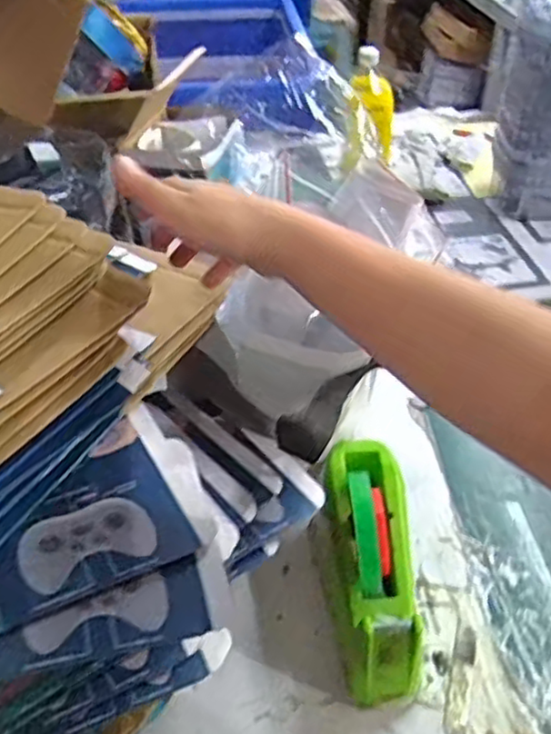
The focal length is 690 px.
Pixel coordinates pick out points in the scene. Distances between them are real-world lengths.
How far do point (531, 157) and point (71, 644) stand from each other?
37.93 inches

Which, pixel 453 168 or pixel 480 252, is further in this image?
pixel 453 168

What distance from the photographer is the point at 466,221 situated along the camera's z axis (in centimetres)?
110.9

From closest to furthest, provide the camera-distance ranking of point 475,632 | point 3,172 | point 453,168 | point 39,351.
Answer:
point 39,351 < point 475,632 < point 3,172 < point 453,168

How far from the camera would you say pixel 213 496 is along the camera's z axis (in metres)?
0.482

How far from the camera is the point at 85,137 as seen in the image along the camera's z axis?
938 mm

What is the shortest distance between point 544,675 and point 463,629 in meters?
0.072

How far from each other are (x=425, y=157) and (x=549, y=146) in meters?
0.312

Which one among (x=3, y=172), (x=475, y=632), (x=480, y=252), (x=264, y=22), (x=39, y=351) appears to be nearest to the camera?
(x=39, y=351)

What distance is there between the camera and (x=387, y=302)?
1.232 ft

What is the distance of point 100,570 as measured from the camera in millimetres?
390

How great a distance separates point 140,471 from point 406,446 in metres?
0.366

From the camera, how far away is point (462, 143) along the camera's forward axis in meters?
1.260

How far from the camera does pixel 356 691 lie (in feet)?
1.762

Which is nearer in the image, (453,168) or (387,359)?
(387,359)

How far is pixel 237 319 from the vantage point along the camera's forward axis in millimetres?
551

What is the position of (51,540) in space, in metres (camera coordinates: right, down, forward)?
(-0.129, 0.100, 0.399)

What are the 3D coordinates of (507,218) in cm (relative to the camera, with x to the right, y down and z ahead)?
(38.2, -24.4, 113.9)

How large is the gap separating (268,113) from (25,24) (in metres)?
0.363

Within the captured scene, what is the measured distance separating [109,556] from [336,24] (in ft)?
7.677

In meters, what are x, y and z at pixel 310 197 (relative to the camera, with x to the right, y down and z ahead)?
(0.027, -0.129, 0.528)

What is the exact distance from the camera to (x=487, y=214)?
113.7cm

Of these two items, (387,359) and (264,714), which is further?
(264,714)
